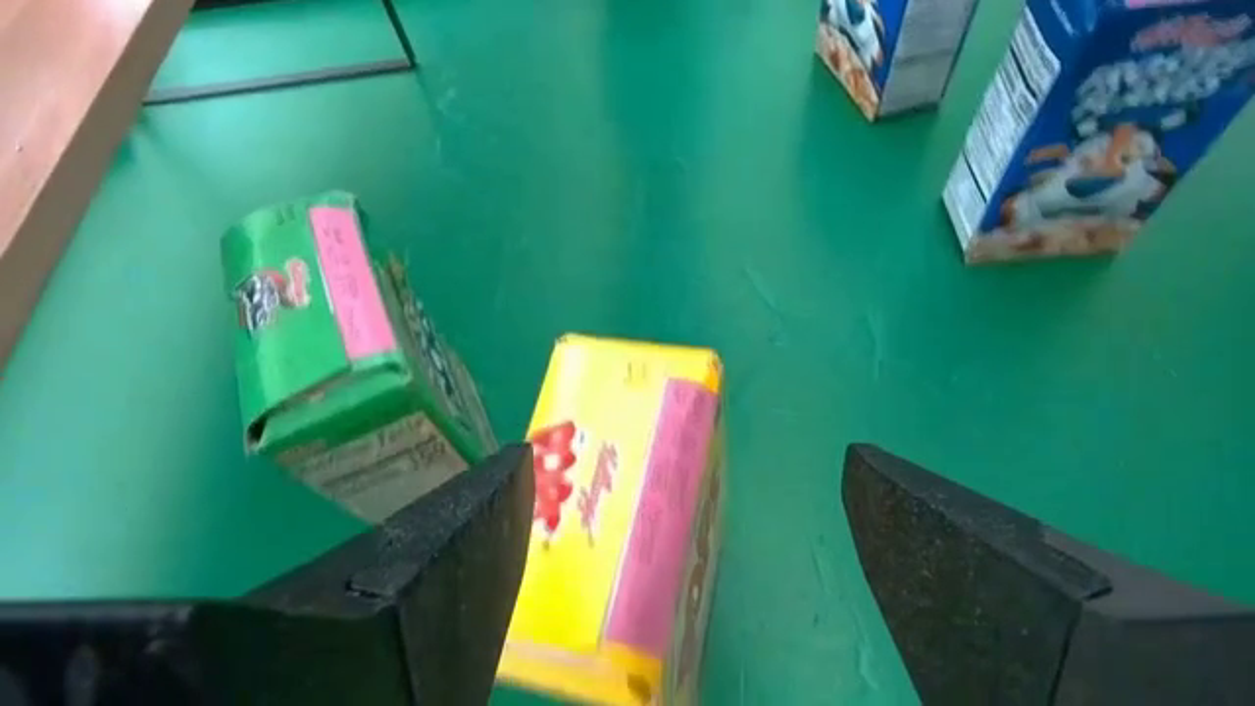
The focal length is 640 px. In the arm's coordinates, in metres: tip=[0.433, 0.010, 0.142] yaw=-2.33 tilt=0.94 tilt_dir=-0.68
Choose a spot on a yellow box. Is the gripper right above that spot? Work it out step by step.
Yellow box: at (612, 514)
Where the gripper would land: (694, 506)
Error right in the picture ≈ -0.016 m
Error up in the picture ≈ -0.002 m
Picture right, in the arm's axes = (cos(yaw), sin(yaw)) = (cos(-2.33), sin(-2.33)) = (-0.688, -0.725)
Picture up, in the arm's axes = (-sin(yaw), cos(yaw)) = (0.725, -0.688)
Move = error right × picture right + error up × picture up = -0.016 × (-0.688, -0.725) + (-0.002) × (0.725, -0.688) = (0.010, 0.013) m
Goal = tip + move = (0.433, 0.010) + (0.010, 0.013) = (0.443, 0.023) m
Distance to move = √(0.010² + 0.013²) = 0.016 m
Lined up (within 0.02 m)? 0.016 < 0.02, so yes
